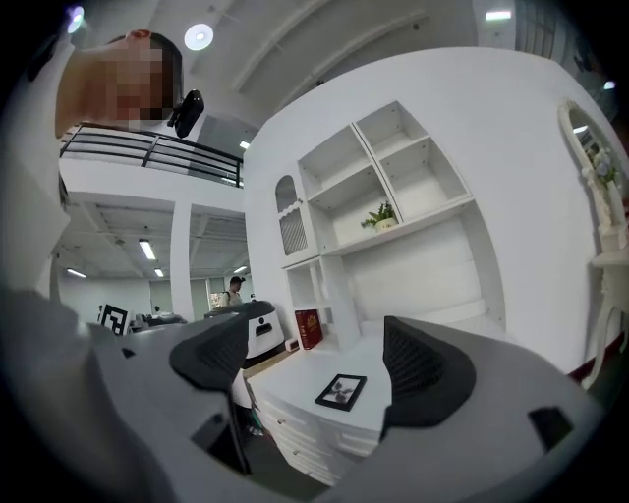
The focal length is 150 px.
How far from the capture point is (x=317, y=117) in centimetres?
119.3

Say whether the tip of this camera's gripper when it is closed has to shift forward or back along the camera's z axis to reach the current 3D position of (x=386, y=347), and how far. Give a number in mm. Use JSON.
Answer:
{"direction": "back", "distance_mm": 34}

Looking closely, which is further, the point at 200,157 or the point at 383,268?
the point at 200,157

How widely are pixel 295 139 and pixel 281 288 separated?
1.55 m

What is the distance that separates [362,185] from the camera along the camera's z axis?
29.33 inches

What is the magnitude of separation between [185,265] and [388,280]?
188.9 centimetres

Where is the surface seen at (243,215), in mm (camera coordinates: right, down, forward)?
(-1082, -476, 2119)

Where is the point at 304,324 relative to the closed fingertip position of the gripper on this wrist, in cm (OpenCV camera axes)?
(-4.7, 37.8, 65.6)

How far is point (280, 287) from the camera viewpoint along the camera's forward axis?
1413mm

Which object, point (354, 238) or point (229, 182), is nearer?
point (354, 238)

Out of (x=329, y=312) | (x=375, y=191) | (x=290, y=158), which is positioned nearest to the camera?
(x=375, y=191)

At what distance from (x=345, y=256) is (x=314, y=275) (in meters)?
0.27

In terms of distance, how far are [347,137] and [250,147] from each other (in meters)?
2.24

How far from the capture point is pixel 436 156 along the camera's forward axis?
47.3 cm

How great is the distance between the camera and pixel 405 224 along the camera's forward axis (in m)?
0.51

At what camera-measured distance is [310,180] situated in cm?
91.2

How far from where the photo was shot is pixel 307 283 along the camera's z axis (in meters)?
0.97

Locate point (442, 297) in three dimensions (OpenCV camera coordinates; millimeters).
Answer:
(650, 255, 588)

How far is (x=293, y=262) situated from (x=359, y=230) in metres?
0.43

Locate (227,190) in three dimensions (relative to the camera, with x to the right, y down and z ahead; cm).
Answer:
(-127.3, -83.5, 192.8)

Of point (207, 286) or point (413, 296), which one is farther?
point (207, 286)

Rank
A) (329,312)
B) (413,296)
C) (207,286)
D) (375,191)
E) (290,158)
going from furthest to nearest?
(207,286)
(290,158)
(329,312)
(375,191)
(413,296)

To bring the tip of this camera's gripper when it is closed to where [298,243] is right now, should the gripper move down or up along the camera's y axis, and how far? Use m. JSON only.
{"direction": "up", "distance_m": 0.073}

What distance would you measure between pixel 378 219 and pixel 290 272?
0.59m

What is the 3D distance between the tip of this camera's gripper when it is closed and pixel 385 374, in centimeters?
54.5

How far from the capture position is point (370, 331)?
0.76 m

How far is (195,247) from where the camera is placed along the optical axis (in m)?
2.86
